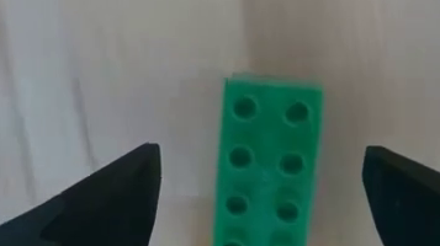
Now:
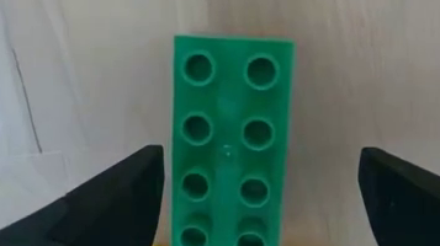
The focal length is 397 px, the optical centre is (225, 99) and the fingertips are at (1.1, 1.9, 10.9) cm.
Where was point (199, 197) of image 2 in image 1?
[238, 215]
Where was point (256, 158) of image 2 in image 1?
[289, 184]
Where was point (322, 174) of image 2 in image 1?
[343, 200]
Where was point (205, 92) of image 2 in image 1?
[249, 129]
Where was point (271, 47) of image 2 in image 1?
[306, 94]
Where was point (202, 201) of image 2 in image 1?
[241, 218]
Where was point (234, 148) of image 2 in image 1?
[271, 175]
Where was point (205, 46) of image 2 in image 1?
[251, 91]
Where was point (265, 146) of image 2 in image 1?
[297, 175]
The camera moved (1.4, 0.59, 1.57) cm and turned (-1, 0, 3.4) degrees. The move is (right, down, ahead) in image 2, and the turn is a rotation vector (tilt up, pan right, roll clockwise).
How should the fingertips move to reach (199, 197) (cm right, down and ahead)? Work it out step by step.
Same point in image 1: (238, 215)
Lens distortion: small
Without the rotation = (238, 215) rotated by (1, 0, -3.4) degrees = (245, 207)
Shift in x = 245 - 199 = 46 px
Pixels from centre = 245 - 225 = 20 px
Depth = (focal length * move right - pixels from centre * move ahead) / shift = (397 * 1.4 - 20 * 1.57) / 46 = (555.8 - 31.4) / 46 = 524.4 / 46 = 11.4 cm
Right of the camera = (x - centre x) * depth / focal length = (199 - 225) * 11.4 / 397 = -0.7 cm
Down from the camera = (y - centre y) * depth / focal length = (197 - 99) * 11.4 / 397 = 2.8 cm
Offset = (right, down, depth) - fingertips = (-0.7, 2.8, 11.4) - (1.1, 1.9, 10.9) = (-1.8, 0.9, 0.5) cm
Is that point where the fingertips would close? maybe
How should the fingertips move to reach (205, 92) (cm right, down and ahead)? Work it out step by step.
Same point in image 1: (249, 129)
Lens distortion: small
Without the rotation = (249, 129) rotated by (1, 0, -3.4) degrees = (251, 121)
Shift in x = 251 - 205 = 46 px
Pixels from centre = 251 - 225 = 26 px
Depth = (focal length * move right - pixels from centre * move ahead) / shift = (397 * 1.4 - 26 * 1.57) / 46 = (555.8 - 40.82) / 46 = 514.98 / 46 = 11.2 cm
Right of the camera = (x - centre x) * depth / focal length = (205 - 225) * 11.2 / 397 = -0.6 cm
Down from the camera = (y - centre y) * depth / focal length = (92 - 99) * 11.2 / 397 = -0.2 cm
Offset = (right, down, depth) - fingertips = (-0.6, -0.2, 11.2) - (1.1, 1.9, 10.9) = (-1.7, -2.1, 0.3) cm
Is that point where the fingertips would close? no
